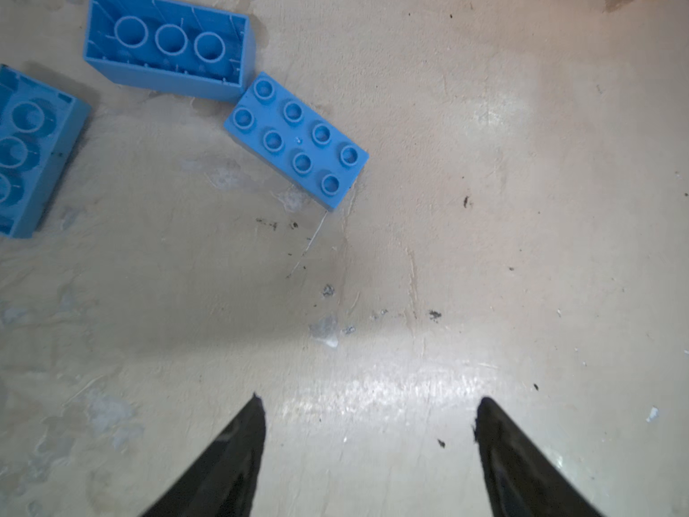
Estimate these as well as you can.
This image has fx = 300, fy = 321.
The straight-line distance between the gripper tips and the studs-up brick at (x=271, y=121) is 0.123 m.
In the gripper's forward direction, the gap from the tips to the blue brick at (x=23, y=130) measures 0.078 m.
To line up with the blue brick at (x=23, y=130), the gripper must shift left.
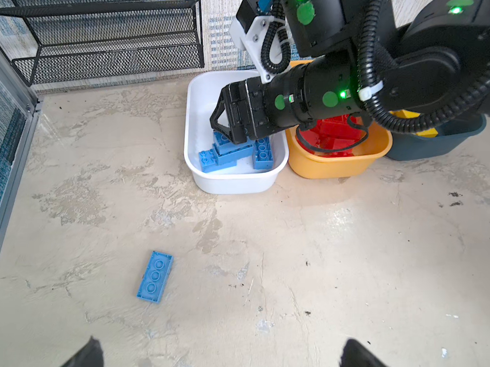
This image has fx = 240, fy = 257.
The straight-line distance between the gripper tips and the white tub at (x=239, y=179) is 0.283 m.
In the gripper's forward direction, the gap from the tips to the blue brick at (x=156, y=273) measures 0.213 m.
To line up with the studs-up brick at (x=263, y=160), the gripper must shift right.
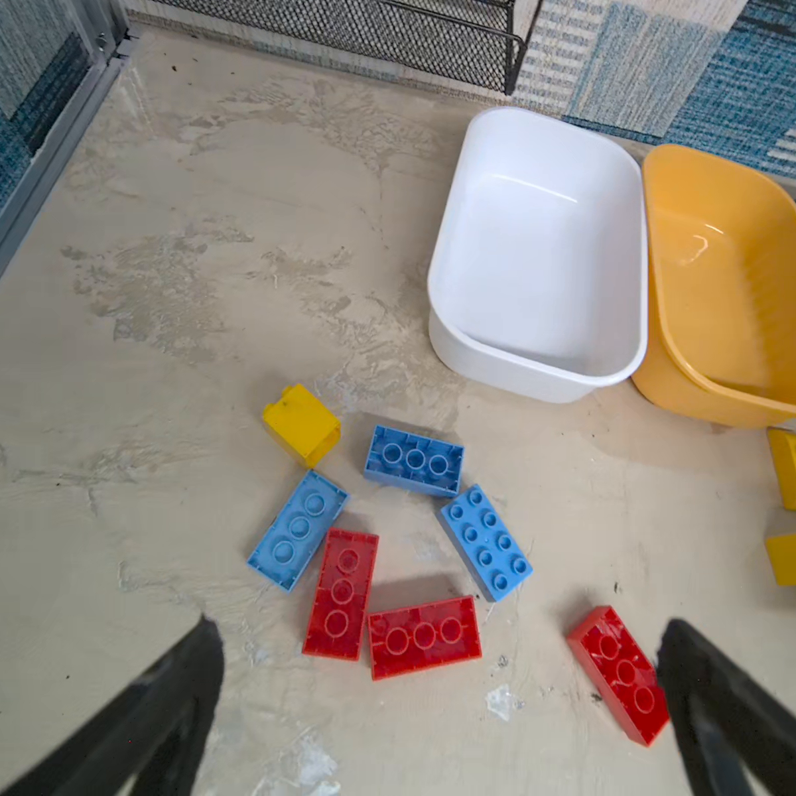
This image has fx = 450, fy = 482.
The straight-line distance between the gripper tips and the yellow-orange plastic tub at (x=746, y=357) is 0.436 m.
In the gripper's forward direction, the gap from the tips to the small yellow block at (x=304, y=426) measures 0.184 m.
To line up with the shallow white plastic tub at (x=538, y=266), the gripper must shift right.
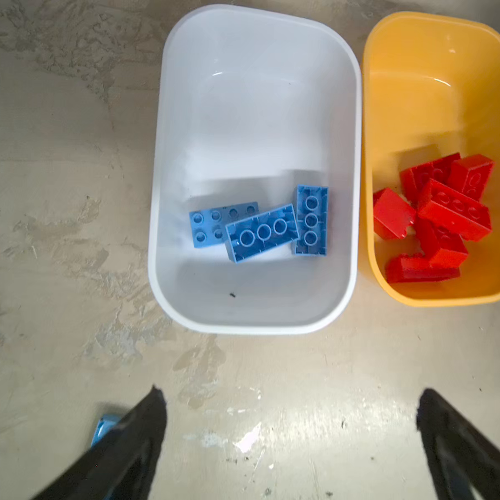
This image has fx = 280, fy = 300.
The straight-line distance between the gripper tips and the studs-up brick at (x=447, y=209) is 0.227 m.
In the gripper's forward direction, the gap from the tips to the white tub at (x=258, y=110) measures 0.255 m.
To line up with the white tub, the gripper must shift left.
